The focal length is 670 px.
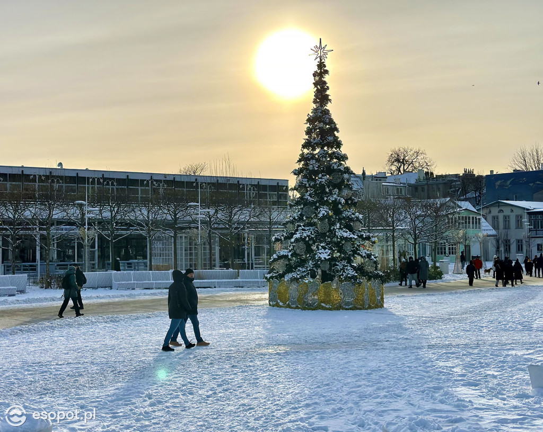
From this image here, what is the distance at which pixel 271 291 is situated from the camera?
2109cm

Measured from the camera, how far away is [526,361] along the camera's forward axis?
1057cm

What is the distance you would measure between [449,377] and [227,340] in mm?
5389

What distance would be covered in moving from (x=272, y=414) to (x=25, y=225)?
105 ft

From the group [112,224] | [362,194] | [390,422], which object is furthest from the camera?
[362,194]

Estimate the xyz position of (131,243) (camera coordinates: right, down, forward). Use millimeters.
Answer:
(-9519, 1853, 45719)

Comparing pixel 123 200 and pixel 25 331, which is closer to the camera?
pixel 25 331

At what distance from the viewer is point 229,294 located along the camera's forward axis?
2628 cm

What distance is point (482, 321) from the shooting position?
1648 centimetres

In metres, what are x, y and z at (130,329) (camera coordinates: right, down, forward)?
(-3.28, 2.64, 15.65)

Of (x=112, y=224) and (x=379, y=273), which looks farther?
(x=112, y=224)

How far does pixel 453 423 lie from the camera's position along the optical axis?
705 cm

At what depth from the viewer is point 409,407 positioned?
776 centimetres

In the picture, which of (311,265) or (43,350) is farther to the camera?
(311,265)

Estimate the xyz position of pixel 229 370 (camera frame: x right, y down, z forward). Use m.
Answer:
(-0.64, 2.37, 10.34)

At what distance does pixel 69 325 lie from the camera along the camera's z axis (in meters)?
16.7

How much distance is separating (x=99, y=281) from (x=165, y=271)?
292 centimetres

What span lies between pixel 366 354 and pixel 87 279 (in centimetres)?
1959

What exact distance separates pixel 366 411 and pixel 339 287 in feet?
40.9

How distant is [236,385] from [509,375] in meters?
3.86

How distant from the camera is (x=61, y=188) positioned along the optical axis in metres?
45.3

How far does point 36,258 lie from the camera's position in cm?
4344

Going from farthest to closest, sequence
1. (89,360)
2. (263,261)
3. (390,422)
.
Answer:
(263,261) > (89,360) > (390,422)
